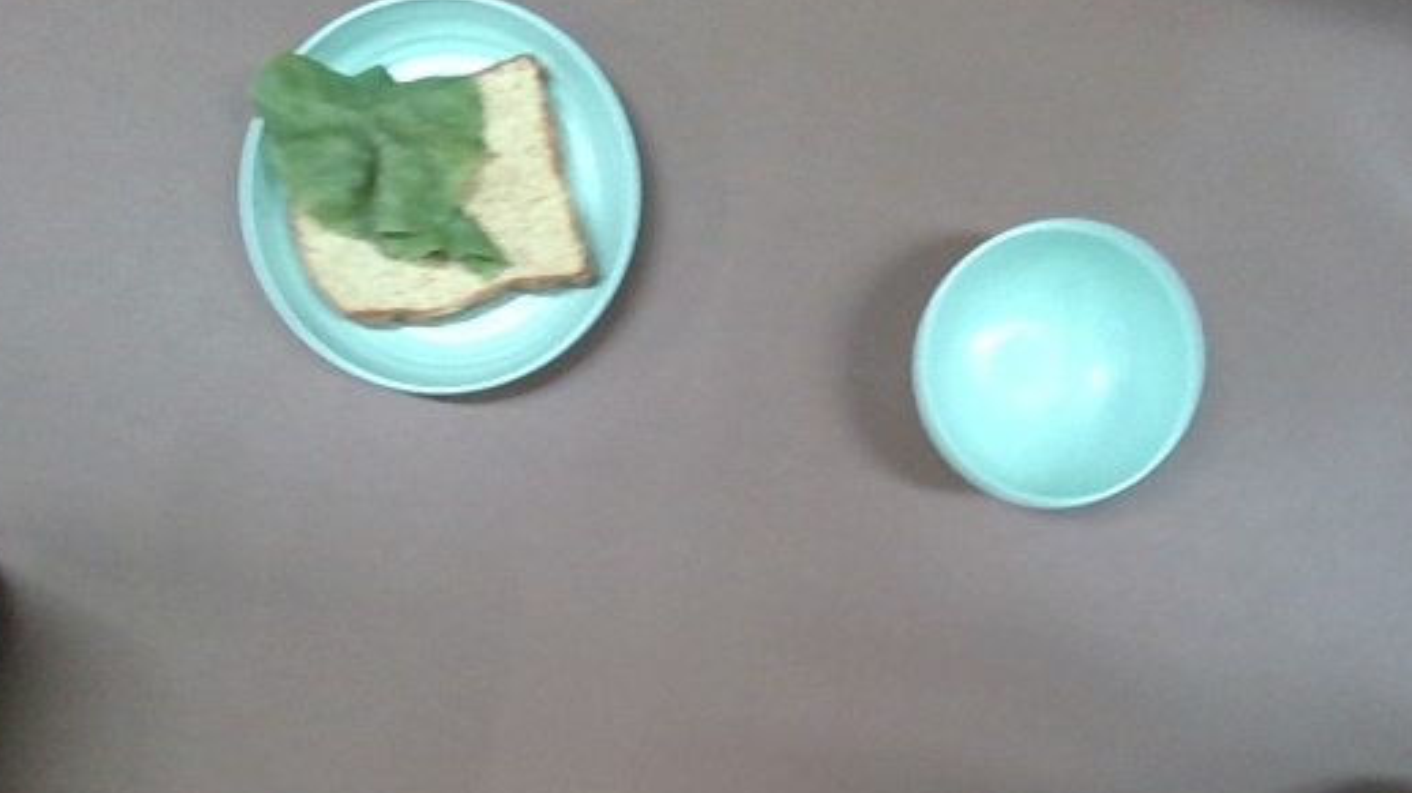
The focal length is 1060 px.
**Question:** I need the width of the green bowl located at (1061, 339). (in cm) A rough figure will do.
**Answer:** 14

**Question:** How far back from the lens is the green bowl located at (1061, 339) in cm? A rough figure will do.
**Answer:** 55

